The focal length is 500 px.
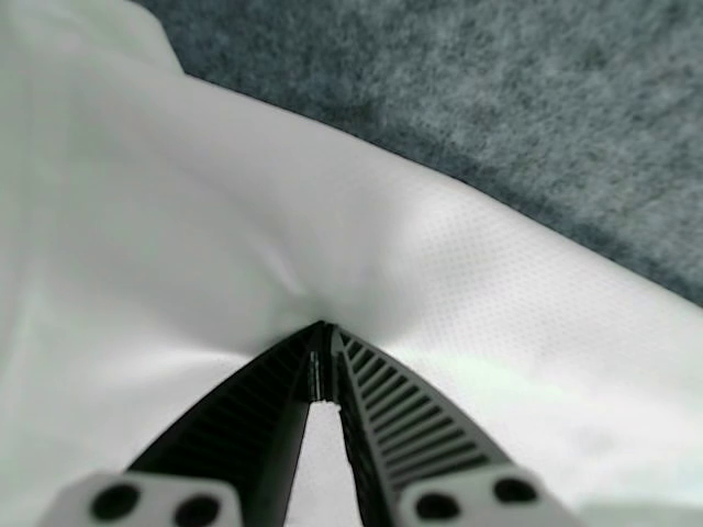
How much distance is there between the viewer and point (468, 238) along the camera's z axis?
13.0 centimetres

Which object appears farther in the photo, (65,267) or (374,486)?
(65,267)

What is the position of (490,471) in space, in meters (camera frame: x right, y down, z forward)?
(0.025, 0.036, 0.086)

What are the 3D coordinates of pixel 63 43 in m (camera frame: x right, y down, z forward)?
(-0.066, -0.051, 0.119)

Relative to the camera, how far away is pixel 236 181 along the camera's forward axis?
13.0cm

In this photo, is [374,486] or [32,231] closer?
[374,486]

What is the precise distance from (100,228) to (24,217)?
0.068 ft

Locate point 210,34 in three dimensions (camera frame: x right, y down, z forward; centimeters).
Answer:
(-2.7, -4.7, 10.4)

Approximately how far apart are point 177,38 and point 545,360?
12.8cm

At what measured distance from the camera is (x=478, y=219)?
0.406ft

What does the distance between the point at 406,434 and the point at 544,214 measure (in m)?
0.061

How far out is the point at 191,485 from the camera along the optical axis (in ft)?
0.265

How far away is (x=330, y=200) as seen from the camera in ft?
0.426

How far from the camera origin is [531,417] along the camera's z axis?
0.520ft

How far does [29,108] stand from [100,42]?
0.026 meters

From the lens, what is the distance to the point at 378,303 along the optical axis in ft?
0.459

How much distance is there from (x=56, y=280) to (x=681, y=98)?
0.533 feet

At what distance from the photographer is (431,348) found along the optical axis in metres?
0.147

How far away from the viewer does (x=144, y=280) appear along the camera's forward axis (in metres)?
0.142

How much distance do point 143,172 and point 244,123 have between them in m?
0.031
